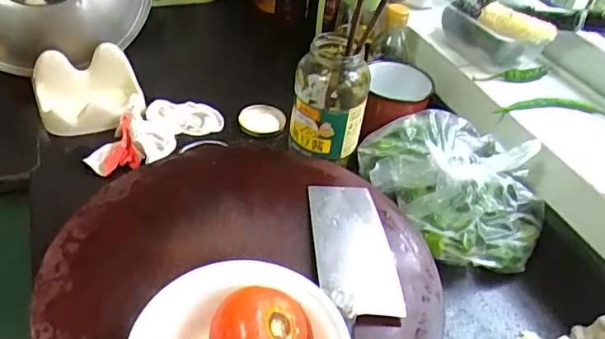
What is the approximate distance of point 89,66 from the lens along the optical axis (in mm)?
713

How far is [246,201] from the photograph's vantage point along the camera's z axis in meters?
0.56

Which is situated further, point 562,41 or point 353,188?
point 562,41

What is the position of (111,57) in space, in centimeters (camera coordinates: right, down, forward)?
(-26.4, -15.6, 70.5)

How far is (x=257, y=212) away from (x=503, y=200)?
0.26m

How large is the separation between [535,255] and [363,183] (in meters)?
0.21

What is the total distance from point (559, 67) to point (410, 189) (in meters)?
0.28

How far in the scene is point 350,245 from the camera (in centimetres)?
51.2

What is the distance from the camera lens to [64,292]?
443 mm

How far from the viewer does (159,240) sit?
1.659 feet

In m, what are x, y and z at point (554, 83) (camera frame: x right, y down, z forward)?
(0.336, -0.115, 0.680)

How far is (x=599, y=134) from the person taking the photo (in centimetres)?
60.6

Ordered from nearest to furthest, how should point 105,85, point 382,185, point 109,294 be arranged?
point 109,294, point 382,185, point 105,85

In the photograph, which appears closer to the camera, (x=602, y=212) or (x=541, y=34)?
(x=602, y=212)

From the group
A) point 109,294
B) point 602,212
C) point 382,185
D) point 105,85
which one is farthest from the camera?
point 105,85

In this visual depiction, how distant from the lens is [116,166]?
61.4 cm

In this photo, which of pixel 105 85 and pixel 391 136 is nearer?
pixel 391 136

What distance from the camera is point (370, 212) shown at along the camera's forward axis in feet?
1.80

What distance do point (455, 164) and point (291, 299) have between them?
25.3 centimetres

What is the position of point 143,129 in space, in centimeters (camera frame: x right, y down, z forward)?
(-19.5, -4.9, 62.4)

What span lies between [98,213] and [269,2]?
0.64 m

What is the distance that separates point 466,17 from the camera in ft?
2.22

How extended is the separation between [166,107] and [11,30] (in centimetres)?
23.6
